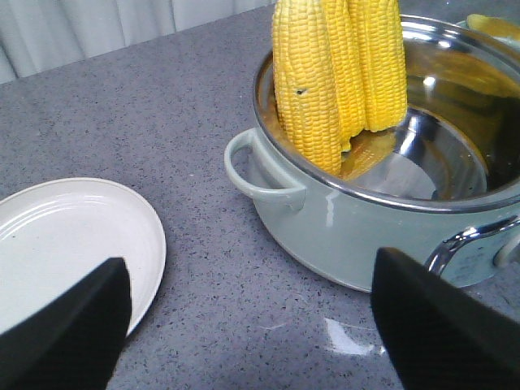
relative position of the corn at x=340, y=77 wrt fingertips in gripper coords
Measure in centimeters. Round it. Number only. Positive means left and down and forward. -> (-8, -2, 25)
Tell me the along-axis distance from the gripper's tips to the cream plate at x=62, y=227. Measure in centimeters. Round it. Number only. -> 25
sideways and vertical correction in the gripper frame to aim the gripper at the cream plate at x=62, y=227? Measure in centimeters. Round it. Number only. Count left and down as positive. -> (18, 12)
